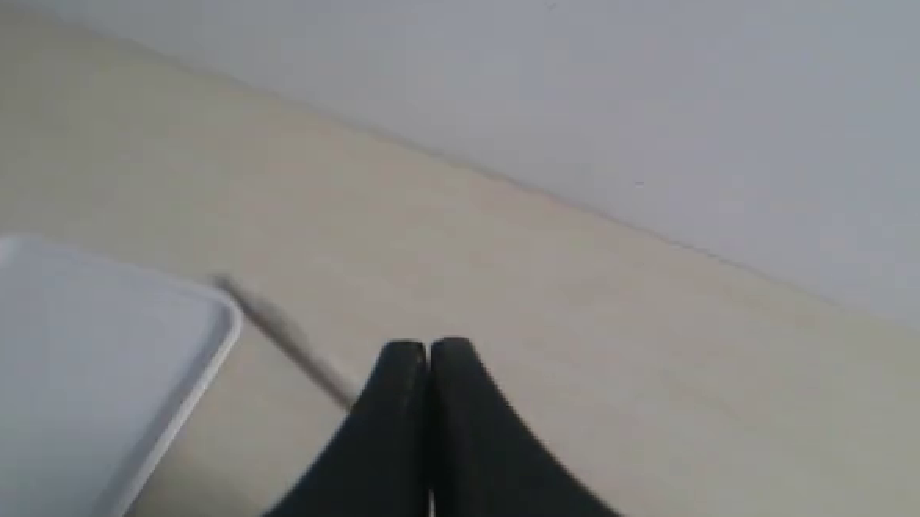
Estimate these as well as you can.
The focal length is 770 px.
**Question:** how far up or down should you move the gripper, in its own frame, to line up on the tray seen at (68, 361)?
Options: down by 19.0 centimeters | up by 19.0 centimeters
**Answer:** down by 19.0 centimeters

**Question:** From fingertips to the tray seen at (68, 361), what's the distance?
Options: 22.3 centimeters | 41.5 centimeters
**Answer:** 41.5 centimeters

